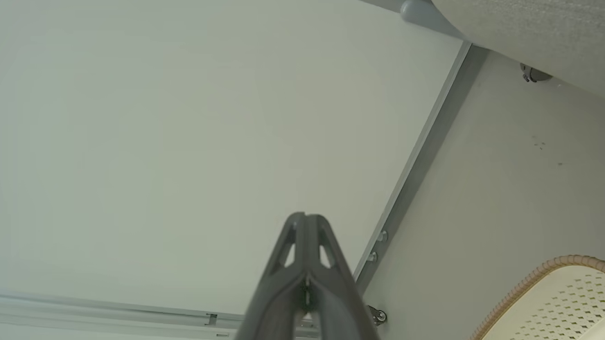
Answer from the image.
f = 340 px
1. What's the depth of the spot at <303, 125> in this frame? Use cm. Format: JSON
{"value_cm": 79.6}
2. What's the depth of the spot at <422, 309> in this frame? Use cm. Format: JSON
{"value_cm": 80.6}
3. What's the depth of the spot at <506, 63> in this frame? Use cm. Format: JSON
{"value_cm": 70.8}
